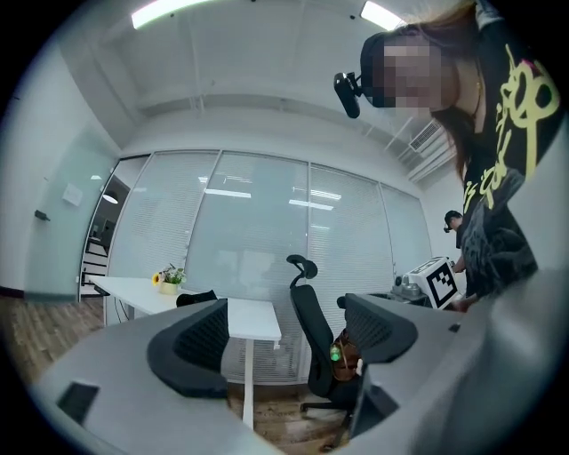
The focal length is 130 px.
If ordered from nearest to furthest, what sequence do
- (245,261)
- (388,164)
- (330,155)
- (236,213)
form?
(245,261) < (236,213) < (330,155) < (388,164)

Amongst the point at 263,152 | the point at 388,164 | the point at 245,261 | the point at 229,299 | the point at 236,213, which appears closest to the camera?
the point at 229,299

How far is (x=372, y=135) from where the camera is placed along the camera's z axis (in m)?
1.96

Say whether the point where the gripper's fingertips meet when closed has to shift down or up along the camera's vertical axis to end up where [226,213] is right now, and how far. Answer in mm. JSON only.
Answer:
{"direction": "up", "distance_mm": 199}

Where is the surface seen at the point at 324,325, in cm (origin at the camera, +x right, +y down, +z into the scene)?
(22.8, 59.9, 70.5)

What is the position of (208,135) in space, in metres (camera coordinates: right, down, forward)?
(-1.097, -1.309, 1.486)

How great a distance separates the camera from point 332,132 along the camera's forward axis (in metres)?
1.87

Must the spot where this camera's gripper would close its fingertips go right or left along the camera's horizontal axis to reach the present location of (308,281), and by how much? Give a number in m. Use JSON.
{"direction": "right", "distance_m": 0.184}

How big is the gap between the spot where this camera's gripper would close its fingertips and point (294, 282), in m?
0.76

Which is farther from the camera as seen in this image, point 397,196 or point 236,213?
point 397,196

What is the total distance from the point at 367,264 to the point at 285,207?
1.04 meters

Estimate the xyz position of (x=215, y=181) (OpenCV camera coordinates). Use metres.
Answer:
(-0.769, -0.509, 1.297)

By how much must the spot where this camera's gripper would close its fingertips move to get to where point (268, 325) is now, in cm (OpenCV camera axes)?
(-9.4, 40.5, 43.9)

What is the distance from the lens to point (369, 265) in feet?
4.13

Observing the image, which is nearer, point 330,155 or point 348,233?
point 348,233

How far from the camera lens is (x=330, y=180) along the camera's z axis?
4.986ft

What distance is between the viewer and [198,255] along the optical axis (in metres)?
1.05

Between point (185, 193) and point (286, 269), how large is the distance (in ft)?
4.31

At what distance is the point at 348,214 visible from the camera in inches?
55.42

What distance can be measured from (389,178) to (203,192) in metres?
2.61

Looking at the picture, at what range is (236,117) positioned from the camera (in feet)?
5.49

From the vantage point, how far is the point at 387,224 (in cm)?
146.7

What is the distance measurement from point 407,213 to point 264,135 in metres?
2.37

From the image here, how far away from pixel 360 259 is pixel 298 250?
0.67 meters

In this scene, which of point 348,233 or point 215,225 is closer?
point 215,225

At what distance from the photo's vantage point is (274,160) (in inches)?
58.95

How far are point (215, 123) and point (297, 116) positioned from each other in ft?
4.35
